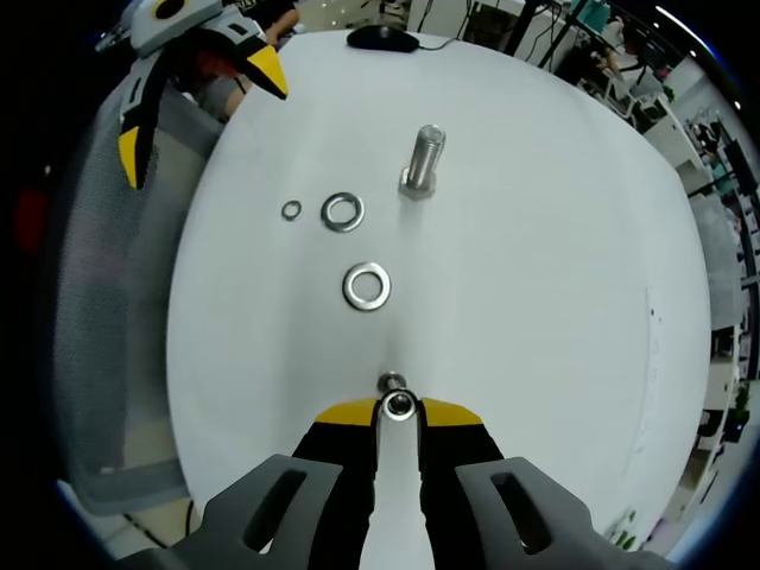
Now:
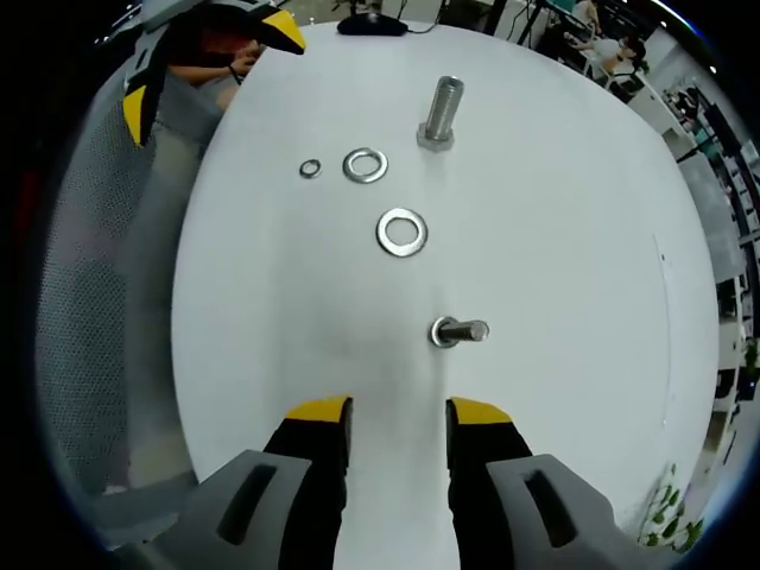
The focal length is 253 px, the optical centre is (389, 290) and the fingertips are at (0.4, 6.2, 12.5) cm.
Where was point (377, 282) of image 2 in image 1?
[339, 332]
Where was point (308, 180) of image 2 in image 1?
[289, 223]
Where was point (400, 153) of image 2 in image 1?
[379, 201]
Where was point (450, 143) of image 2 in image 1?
[431, 191]
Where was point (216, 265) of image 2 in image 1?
[206, 295]
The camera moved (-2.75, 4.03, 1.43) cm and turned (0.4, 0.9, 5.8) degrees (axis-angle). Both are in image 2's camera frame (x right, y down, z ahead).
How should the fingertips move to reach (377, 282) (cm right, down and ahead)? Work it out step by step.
Same point in image 1: (339, 332)
Lens distortion: small
Without the rotation = (339, 332) rotated by (-0.4, -0.9, -5.8) degrees = (339, 339)
Shift in y = 339 − 282 = 57 px
Pixels from centre = 339 − 290 = 49 px
Depth = (focal length × move down − pixels from centre × move ahead) ÷ shift = (253 × 4.03 − 49 × 1.43) ÷ 57 = (1019.59 − 70.07) ÷ 57 = 949.52 ÷ 57 = 16.7 cm
Right of the camera = (x − centre x) × depth ÷ focal length = (377 − 389) × 16.7 ÷ 253 = -0.8 cm
Down from the camera = (y − centre y) × depth ÷ focal length = (282 − 290) × 16.7 ÷ 253 = -0.5 cm
Offset = (right, down, depth) − fingertips = (-0.8, -0.5, 16.7) − (0.4, 6.2, 12.5) = (-1.2, -6.7, 4.2) cm
Between the fingers? no
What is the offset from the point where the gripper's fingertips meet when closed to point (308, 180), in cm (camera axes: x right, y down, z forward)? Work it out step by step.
Same point in image 1: (289, 223)
Lens distortion: too large to triangulate
Estimated depth ≈ 17.6 cm
Right of the camera ≈ -6.2 cm
Down from the camera ≈ -8.6 cm
Offset = (right, down, depth) − fingertips = (-6.2, -8.6, 17.6) − (0.4, 6.2, 12.5) = (-6.6, -14.8, 5.1) cm
Between the fingers? no
